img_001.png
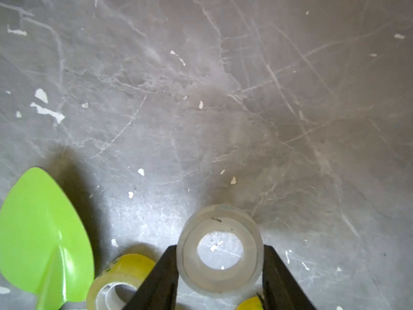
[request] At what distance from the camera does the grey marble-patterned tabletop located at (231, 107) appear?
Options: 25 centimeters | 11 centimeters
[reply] 11 centimeters
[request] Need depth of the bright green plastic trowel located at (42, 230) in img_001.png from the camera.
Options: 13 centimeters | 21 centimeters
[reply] 13 centimeters
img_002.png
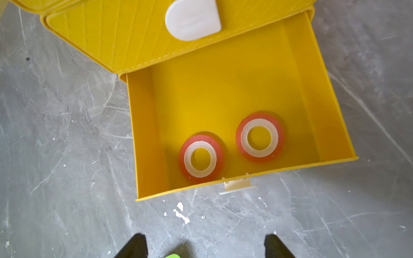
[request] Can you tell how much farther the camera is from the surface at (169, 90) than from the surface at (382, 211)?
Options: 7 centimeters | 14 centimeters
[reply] 7 centimeters
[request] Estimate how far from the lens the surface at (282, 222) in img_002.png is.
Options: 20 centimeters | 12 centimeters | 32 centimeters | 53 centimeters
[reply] 20 centimeters
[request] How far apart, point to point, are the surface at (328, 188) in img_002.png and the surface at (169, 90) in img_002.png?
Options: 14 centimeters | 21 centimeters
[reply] 21 centimeters
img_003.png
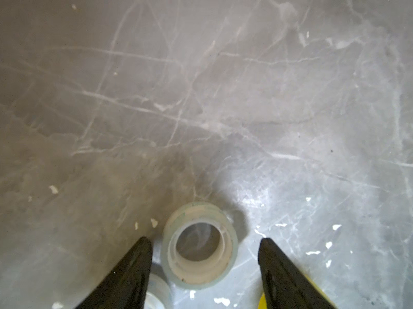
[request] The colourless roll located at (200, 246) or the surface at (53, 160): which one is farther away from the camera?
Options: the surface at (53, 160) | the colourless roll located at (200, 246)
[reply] the colourless roll located at (200, 246)
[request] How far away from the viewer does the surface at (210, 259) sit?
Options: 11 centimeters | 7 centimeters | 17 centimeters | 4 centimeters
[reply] 11 centimeters
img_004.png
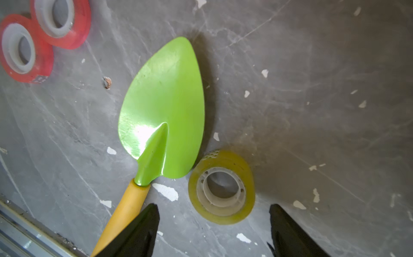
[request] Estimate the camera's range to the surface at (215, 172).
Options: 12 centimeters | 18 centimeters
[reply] 12 centimeters
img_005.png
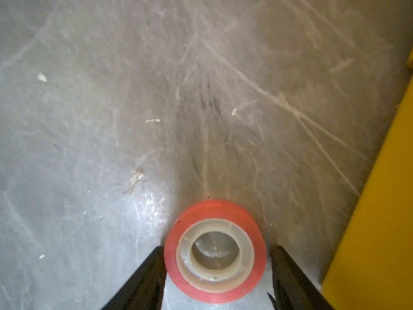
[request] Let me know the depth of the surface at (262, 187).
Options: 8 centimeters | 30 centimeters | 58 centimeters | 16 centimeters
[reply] 8 centimeters
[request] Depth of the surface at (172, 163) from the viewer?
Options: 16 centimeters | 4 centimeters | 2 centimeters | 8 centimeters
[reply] 8 centimeters
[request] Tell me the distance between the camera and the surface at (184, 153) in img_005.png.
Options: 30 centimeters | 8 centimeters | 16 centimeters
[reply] 8 centimeters
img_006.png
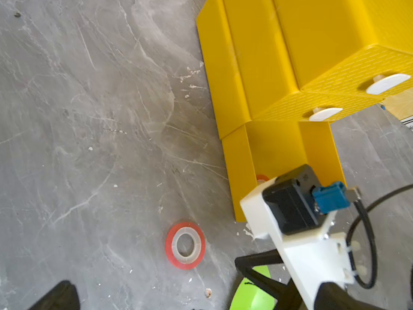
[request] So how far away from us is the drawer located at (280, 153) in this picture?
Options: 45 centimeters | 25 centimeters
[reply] 45 centimeters
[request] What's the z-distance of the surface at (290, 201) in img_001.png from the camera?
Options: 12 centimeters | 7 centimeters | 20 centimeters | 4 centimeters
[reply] 12 centimeters
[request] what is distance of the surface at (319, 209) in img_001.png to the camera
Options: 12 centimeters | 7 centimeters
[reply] 12 centimeters
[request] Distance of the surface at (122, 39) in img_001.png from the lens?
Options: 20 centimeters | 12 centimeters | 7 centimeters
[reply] 12 centimeters
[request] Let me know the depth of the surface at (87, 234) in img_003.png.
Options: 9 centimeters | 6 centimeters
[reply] 9 centimeters
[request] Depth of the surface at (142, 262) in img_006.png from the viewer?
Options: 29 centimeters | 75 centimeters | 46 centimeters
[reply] 29 centimeters
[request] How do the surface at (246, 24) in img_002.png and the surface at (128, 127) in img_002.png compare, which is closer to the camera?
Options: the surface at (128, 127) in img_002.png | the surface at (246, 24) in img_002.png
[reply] the surface at (246, 24) in img_002.png
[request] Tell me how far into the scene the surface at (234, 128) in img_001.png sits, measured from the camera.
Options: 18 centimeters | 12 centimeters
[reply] 12 centimeters
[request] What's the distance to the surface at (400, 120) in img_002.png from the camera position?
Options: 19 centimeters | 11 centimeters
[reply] 19 centimeters
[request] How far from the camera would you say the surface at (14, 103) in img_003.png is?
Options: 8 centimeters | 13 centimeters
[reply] 8 centimeters
